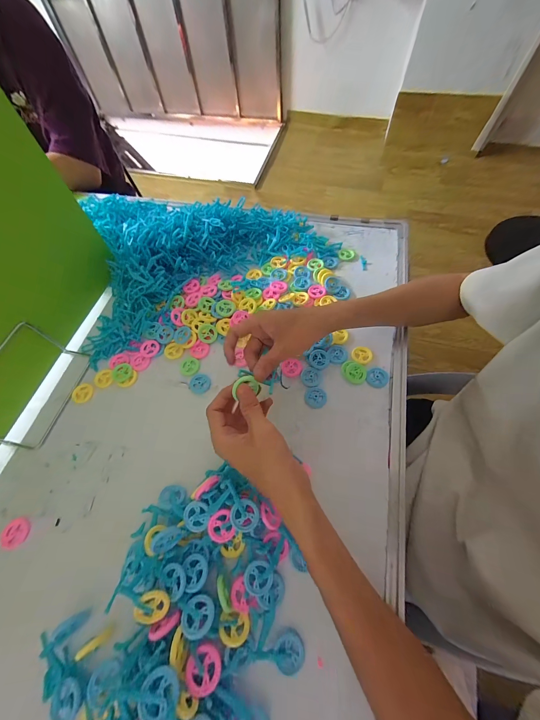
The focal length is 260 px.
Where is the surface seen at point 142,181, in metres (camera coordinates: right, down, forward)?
(-0.724, -1.017, 1.485)

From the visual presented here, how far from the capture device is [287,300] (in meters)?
0.44

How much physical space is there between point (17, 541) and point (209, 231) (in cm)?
50.3

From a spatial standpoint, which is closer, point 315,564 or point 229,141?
point 315,564

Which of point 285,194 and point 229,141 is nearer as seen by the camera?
point 285,194

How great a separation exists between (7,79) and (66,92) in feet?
0.35

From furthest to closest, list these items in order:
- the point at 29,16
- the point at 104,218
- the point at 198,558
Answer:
the point at 29,16 > the point at 104,218 > the point at 198,558

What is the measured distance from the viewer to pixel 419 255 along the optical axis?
45.64 inches

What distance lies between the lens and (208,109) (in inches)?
66.72

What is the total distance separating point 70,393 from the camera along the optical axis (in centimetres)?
38.5

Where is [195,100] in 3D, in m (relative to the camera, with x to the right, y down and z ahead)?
(-0.477, -1.663, 1.669)

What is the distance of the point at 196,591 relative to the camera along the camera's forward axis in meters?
0.25

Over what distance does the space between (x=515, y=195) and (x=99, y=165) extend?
1.83 m

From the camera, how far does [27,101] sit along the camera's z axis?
60.0 cm

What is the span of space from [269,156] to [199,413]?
1.66 metres

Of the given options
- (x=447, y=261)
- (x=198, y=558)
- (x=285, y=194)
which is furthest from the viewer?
(x=285, y=194)

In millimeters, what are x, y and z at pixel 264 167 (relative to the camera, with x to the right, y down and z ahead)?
(-32, -1082, 1467)

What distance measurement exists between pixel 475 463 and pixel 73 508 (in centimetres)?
50.9

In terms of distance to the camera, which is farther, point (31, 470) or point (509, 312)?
point (31, 470)

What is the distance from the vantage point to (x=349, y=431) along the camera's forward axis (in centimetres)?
34.2

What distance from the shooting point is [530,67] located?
3.734 feet

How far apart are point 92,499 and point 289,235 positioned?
51.9 cm

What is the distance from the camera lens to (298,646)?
0.813 feet
